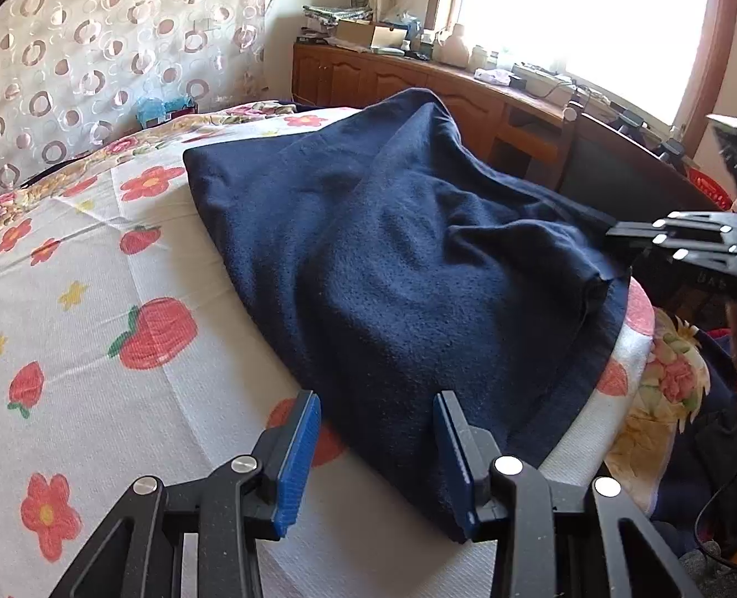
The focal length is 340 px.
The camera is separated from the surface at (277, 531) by 2.4 in.
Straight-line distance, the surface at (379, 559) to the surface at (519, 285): 6.1 in.
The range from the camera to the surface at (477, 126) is 45.7 in.
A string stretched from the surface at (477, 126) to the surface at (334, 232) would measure 49.0 in.
